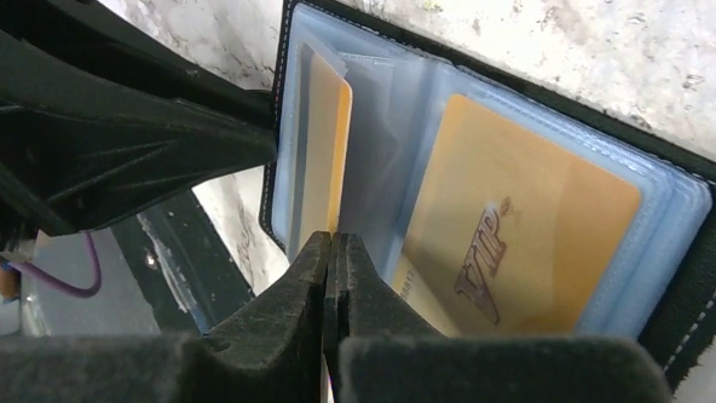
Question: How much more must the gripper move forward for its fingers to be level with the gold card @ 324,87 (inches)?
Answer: 1.6 in

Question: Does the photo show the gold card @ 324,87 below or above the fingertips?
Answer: above

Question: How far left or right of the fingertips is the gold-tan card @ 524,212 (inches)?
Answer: right: 1.8 in

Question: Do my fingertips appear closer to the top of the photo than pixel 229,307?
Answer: yes

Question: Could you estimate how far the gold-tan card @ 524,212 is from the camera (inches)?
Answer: 4.9 in

